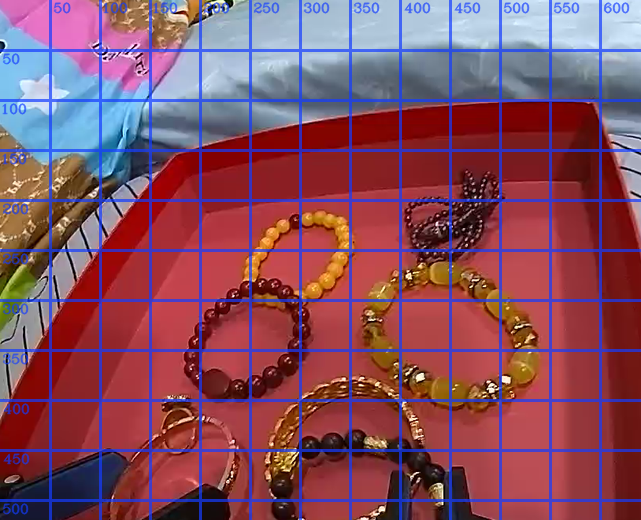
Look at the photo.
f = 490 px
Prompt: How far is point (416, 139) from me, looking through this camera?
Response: About 24.5 centimetres

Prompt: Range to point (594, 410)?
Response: About 13.8 centimetres

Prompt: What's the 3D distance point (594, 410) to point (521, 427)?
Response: About 2.6 centimetres

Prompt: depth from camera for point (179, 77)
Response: About 52.0 centimetres

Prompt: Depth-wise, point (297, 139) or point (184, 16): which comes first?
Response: Point (297, 139)

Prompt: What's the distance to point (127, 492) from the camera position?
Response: About 18.1 centimetres

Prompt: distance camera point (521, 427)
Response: About 14.4 centimetres

